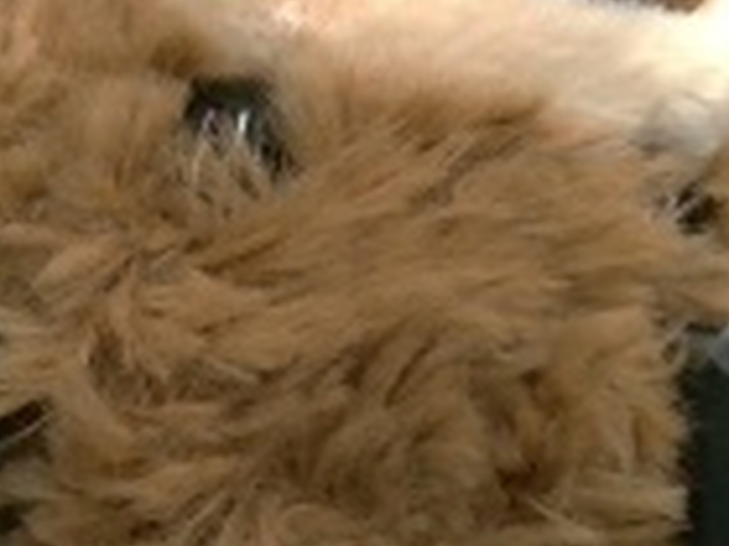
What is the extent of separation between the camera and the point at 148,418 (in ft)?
0.264

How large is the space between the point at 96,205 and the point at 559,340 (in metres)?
0.037

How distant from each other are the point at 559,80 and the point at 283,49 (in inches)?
0.87

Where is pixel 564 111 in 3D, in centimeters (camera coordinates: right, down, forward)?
(1.5, -1.3, 9.3)

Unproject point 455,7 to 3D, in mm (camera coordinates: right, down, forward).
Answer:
(7, -21, 92)

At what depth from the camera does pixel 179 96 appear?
0.092m

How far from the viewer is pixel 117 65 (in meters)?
0.093

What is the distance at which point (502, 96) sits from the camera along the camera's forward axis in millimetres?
91

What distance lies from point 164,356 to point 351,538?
0.062ft

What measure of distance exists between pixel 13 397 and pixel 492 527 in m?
0.036

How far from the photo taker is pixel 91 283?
0.084m

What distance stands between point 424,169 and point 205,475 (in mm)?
28

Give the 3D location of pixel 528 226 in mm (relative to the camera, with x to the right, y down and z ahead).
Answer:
(12, -3, 88)

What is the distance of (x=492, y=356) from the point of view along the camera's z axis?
0.084m

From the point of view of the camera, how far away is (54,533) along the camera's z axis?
0.079 metres

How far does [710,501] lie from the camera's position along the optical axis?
3.44 inches

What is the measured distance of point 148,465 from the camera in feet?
0.262
